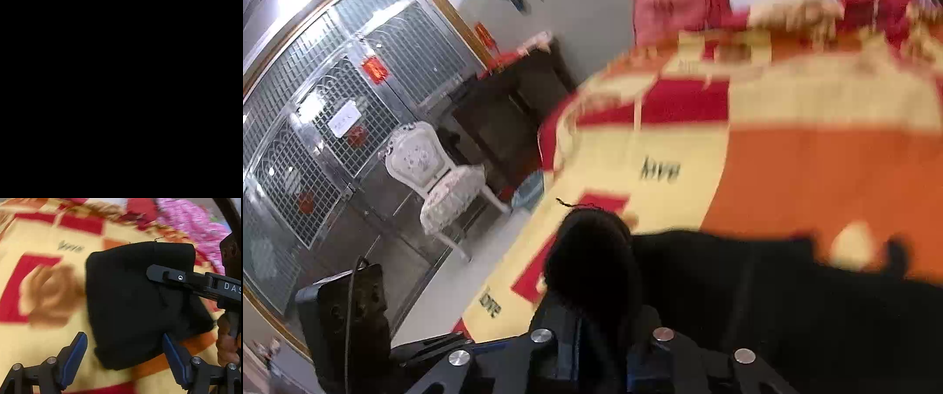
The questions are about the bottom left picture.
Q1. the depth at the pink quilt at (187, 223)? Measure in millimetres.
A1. Roughly 1036 millimetres

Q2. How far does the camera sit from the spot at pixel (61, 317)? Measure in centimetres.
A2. Roughly 15.6 centimetres

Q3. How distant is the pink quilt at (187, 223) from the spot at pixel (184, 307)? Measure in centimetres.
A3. Roughly 129.1 centimetres

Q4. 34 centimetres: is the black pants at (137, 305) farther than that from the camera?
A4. No

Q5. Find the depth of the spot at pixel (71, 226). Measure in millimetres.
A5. Roughly 276 millimetres

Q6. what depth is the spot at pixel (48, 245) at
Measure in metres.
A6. Roughly 0.240 metres

